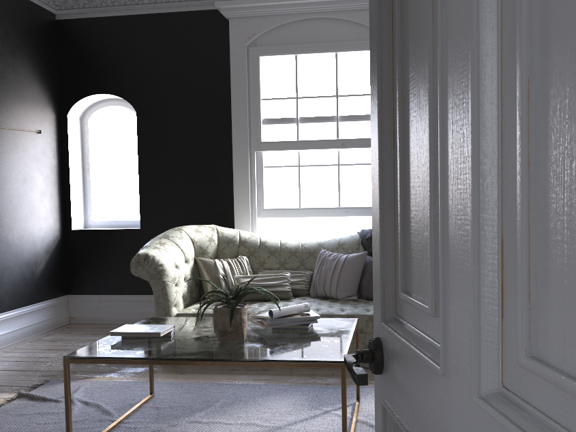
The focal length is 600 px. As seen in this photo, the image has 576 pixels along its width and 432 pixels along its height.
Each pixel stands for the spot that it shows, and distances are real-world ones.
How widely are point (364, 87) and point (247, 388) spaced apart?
11.4 feet

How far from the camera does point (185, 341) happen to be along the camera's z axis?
11.1ft

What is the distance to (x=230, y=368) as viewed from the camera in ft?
16.1

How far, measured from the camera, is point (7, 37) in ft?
20.2

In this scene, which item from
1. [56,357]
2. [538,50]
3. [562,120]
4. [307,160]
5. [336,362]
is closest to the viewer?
[562,120]

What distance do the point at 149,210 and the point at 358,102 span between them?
2620mm

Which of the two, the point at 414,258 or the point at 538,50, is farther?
the point at 414,258

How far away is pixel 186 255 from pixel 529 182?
5.11 m

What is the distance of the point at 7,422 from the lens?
3755 millimetres

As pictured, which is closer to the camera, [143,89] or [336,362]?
[336,362]

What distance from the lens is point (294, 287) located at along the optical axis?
566 cm

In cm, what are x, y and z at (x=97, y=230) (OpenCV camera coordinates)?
(-218, 17, 700)

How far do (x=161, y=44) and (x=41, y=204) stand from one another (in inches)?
86.1

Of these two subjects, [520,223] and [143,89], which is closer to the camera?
[520,223]

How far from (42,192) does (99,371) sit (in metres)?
2.56

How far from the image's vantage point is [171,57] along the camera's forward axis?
268 inches

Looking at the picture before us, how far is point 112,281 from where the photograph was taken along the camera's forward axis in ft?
22.9

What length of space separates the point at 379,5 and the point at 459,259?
638 millimetres

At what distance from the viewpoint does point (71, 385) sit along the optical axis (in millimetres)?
4520

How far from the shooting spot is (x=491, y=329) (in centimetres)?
74

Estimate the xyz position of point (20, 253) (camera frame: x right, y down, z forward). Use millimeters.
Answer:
(-2716, 381, 6240)

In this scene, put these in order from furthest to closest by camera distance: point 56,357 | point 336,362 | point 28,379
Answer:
point 56,357
point 28,379
point 336,362

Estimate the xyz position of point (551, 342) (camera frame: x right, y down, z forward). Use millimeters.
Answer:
(271, 130, 610)
